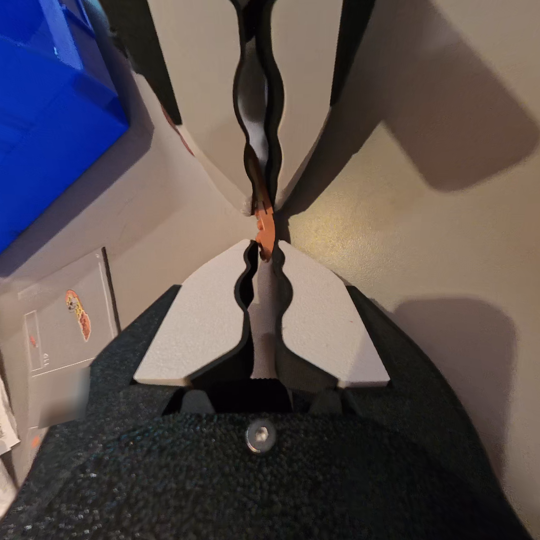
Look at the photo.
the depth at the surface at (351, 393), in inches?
2.4 in
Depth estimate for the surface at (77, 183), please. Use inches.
8.8 in
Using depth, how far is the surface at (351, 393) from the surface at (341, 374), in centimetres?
0.5 cm
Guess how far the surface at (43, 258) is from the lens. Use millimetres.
239 mm
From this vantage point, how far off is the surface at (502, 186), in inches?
4.6 in
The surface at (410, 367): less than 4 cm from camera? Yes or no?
no
